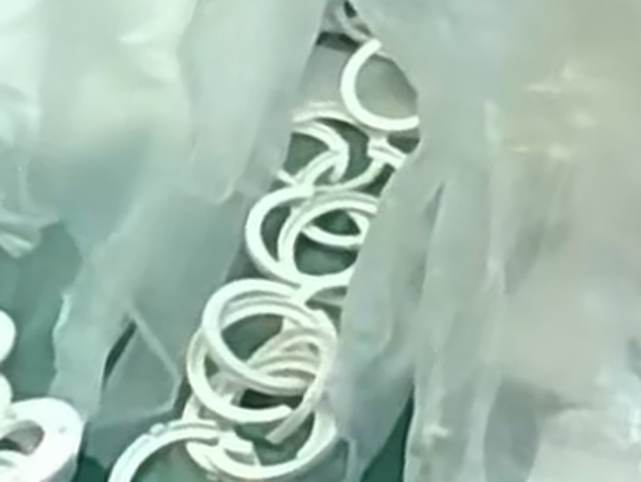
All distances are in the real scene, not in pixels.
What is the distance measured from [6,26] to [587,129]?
21.8 centimetres

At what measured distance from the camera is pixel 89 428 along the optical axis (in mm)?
488

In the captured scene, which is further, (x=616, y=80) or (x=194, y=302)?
(x=194, y=302)

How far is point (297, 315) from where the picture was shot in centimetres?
50.8

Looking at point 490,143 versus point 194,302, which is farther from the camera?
point 194,302

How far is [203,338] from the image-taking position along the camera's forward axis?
1.654ft

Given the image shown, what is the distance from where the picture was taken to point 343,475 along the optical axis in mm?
459

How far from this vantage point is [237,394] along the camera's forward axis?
1.632ft

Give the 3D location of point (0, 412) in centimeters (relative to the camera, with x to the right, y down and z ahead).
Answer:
(-11.0, 5.9, 49.3)

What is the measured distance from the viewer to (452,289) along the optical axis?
1.482 ft

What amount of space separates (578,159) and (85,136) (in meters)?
0.184

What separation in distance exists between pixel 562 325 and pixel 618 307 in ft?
0.067

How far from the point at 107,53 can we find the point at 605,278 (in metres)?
0.202

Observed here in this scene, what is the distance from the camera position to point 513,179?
18.08 inches

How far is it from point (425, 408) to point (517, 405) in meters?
0.039

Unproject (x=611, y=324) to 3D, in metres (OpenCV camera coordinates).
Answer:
(0.097, 0.028, 0.467)

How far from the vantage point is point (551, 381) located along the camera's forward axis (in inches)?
18.25

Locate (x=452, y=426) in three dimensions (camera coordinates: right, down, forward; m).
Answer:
(0.041, 0.058, 0.437)

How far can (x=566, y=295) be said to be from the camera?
1.532 ft

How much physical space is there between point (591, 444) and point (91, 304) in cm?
17.4
